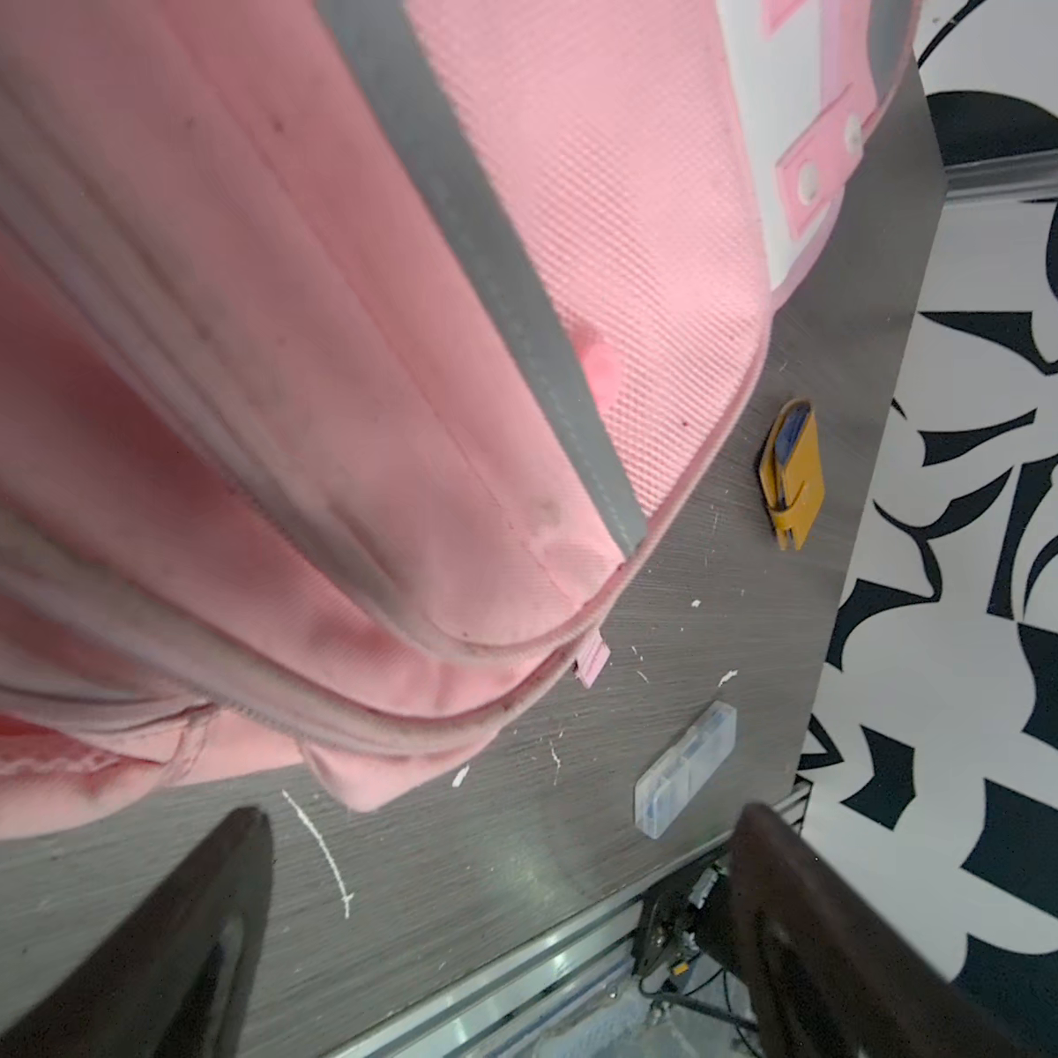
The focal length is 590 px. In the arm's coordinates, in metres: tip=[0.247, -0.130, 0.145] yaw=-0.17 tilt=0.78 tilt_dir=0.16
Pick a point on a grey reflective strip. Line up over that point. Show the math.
Grey reflective strip: pixel (441, 145)
Going straight down, the gripper lands at: (193, 597)
Error right in the image ~ 0.004 m
Error up in the image ~ 0.098 m
Image right, in the arm's axes = (cos(yaw), sin(yaw)) = (cos(-0.17), sin(-0.17)) = (0.986, -0.169)
Image up, in the arm's axes = (-sin(yaw), cos(yaw)) = (0.169, 0.986)
Move = error right * image right + error up * image up = 0.004 * (0.986, -0.169) + 0.098 * (0.169, 0.986) = (0.021, 0.096) m
New position = tip + move = (0.247, -0.130) + (0.021, 0.096) = (0.268, -0.034) m
Distance to move = sqrt(0.021**2 + 0.096**2) = 0.098 m
Lined up before the move (within 0.02 m)? 0.098 >= 0.02, so no
